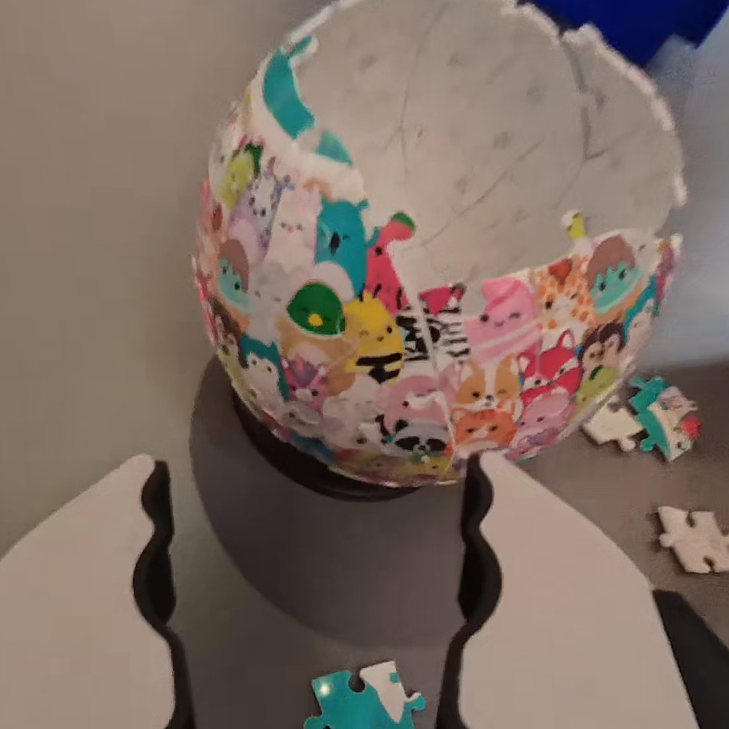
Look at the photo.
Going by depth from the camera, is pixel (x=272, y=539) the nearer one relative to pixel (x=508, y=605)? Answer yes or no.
no
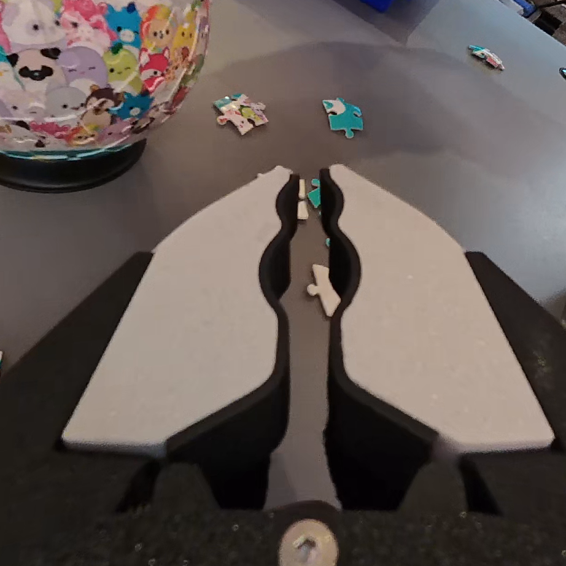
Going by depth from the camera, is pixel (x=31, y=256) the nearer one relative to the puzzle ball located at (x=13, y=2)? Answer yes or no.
no
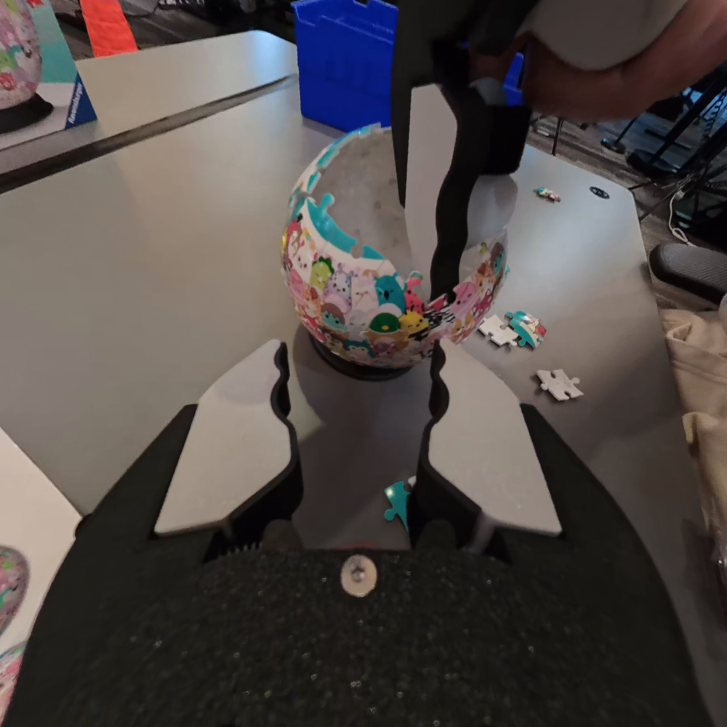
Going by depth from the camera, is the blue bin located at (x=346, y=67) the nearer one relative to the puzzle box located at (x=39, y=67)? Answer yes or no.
no
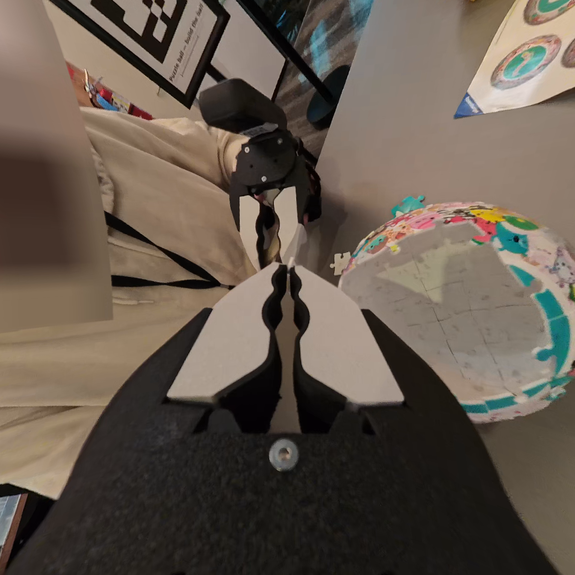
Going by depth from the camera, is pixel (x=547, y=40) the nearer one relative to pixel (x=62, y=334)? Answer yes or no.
yes
